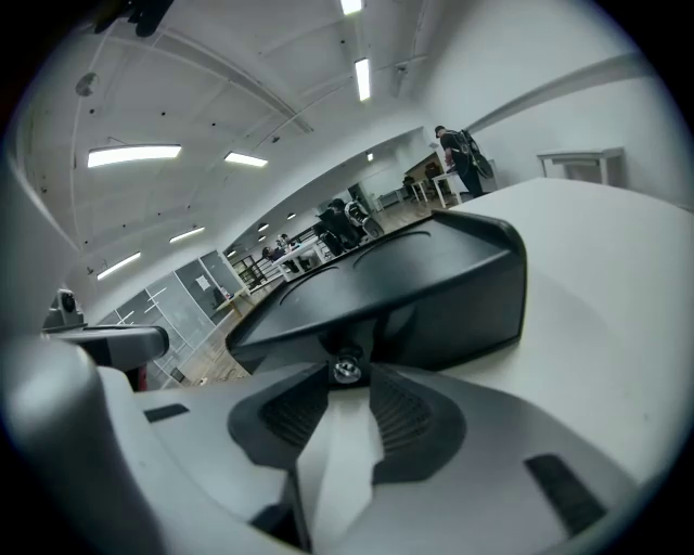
Question: Is point (345,222) nearer to the point the photo was taken from than the small dark glinting packet seen at (345,370)? Reply YES or NO.
Answer: NO

Question: Tell me by how much point (286,182) is farther from the camera than point (358,129). Use m.
Answer: About 0.68 m.

Question: I'm trying to figure out if point (331,297) or point (232,317) is closer to the camera. Which?
Answer: Point (331,297).

Question: How far is point (432,233) from where the picture was taken (m)?
Answer: The depth is 0.14 m.

